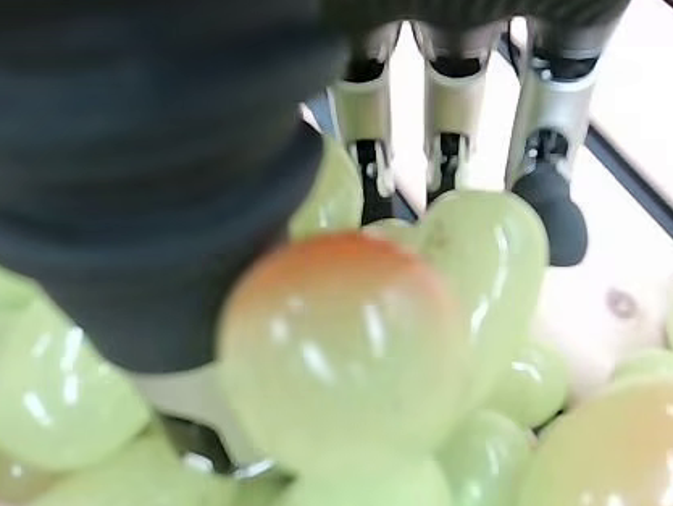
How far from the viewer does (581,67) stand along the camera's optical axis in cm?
11.0

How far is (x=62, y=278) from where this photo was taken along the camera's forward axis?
0.195ft

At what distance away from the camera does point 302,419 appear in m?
0.06

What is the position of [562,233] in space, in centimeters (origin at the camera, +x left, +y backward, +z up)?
(-5.5, -12.2, 0.5)

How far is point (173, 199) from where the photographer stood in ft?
0.19

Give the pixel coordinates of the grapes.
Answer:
[375, 425]

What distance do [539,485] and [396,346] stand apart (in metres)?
0.05

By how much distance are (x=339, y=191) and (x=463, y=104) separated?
1.86 inches

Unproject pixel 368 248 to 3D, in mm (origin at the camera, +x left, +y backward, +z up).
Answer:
(-4, -67, 1)

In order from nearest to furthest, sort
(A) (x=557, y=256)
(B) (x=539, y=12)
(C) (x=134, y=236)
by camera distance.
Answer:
(C) (x=134, y=236)
(B) (x=539, y=12)
(A) (x=557, y=256)

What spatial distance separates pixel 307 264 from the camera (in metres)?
0.07

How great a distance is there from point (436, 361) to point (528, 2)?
0.06 meters

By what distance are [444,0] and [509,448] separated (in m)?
0.09

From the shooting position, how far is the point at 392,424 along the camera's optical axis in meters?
0.06

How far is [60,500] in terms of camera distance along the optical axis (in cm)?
9.8

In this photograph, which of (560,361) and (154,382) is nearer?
(154,382)

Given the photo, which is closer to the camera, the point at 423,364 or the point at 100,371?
the point at 423,364

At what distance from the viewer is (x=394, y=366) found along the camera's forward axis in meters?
0.06
